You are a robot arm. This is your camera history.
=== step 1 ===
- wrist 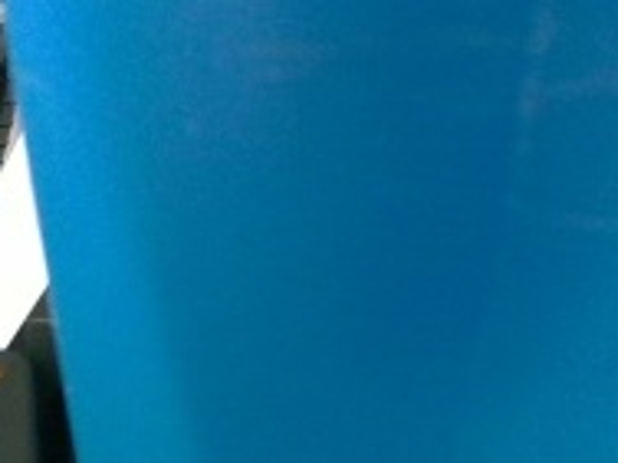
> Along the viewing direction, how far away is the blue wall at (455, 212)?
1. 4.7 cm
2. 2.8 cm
1. 4.7 cm
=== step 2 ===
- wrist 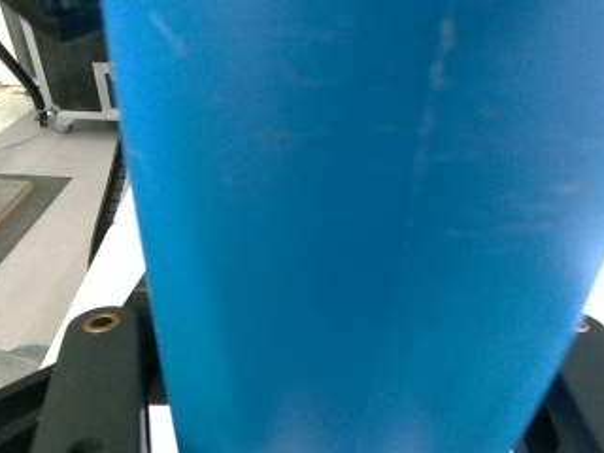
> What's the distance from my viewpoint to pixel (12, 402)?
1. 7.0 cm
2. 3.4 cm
1. 7.0 cm
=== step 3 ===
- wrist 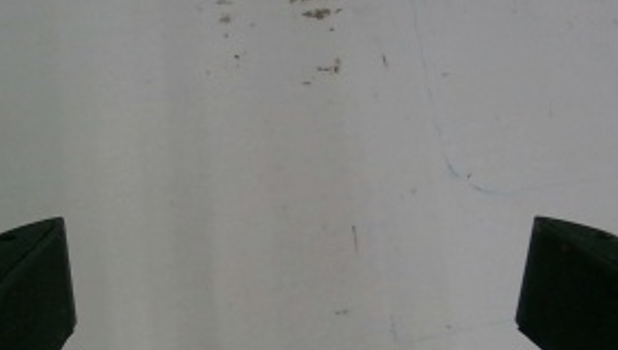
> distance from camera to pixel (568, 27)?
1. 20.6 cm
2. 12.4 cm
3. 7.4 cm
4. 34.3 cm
4. 34.3 cm
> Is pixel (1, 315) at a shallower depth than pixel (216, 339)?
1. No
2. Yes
2. Yes
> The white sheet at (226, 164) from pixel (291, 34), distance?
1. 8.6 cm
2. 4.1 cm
1. 8.6 cm
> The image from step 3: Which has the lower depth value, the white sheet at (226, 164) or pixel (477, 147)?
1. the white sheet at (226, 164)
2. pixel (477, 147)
1. the white sheet at (226, 164)
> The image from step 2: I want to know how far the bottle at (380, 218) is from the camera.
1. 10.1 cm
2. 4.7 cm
2. 4.7 cm
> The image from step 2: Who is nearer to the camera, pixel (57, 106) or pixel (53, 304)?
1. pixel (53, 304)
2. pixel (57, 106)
1. pixel (53, 304)
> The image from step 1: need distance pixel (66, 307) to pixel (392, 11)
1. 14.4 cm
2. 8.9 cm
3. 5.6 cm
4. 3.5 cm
4. 3.5 cm
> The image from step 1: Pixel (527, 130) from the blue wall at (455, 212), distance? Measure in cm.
0.7 cm.
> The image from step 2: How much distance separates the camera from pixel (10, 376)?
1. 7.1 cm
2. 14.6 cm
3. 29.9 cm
3. 29.9 cm
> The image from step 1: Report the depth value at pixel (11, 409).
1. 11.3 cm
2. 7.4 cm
2. 7.4 cm
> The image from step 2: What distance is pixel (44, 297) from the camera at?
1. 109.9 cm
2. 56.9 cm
1. 109.9 cm
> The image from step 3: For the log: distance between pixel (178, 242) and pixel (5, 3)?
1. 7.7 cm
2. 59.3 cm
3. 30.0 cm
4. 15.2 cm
4. 15.2 cm
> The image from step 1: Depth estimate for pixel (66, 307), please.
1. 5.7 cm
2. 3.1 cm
1. 5.7 cm
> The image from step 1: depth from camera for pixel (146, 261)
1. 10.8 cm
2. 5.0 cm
2. 5.0 cm
